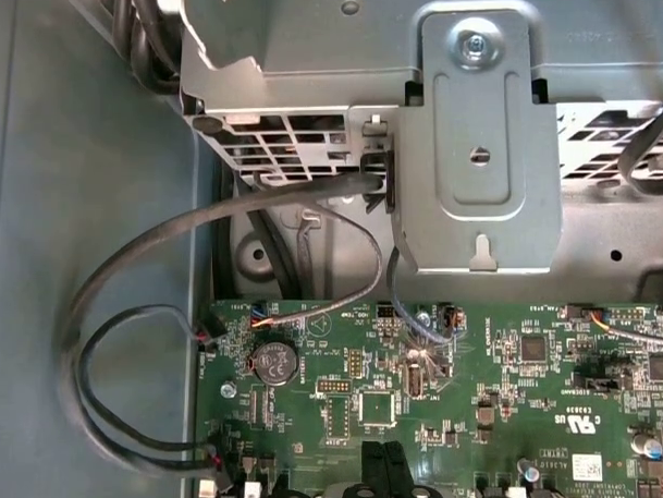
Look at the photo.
pixel (511, 170) distance from lens - 13.2 centimetres
pixel (631, 29) distance from lens - 13.6 centimetres
estimated depth of pixel (553, 58) - 13.7 centimetres
range to pixel (28, 414) - 10.5 centimetres
estimated depth of pixel (373, 68) - 13.9 centimetres
